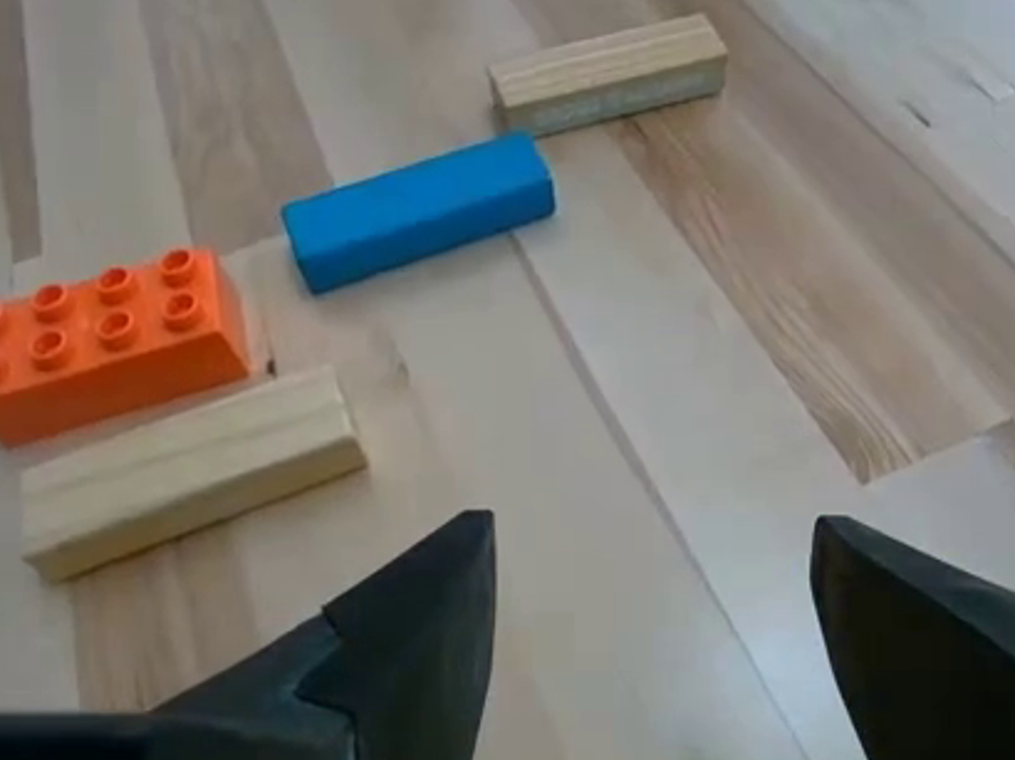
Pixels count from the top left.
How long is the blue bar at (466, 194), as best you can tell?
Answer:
That's around 7.4 cm.
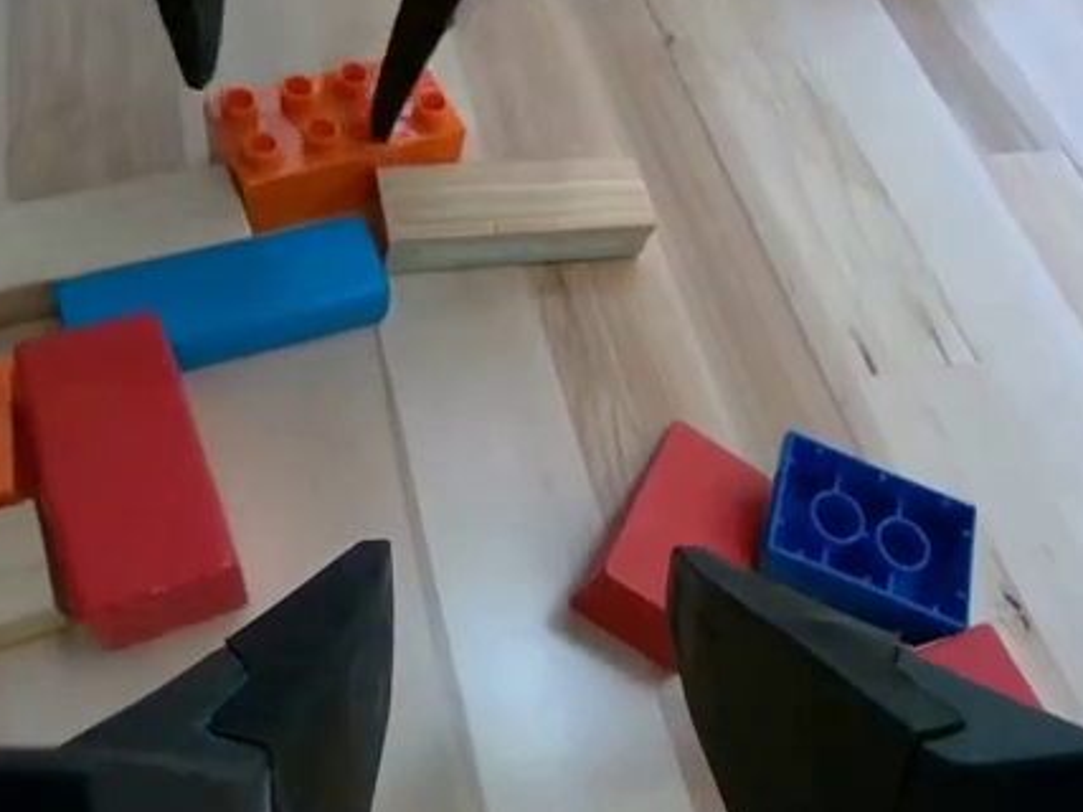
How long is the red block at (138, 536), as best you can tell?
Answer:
That's around 6.3 cm.
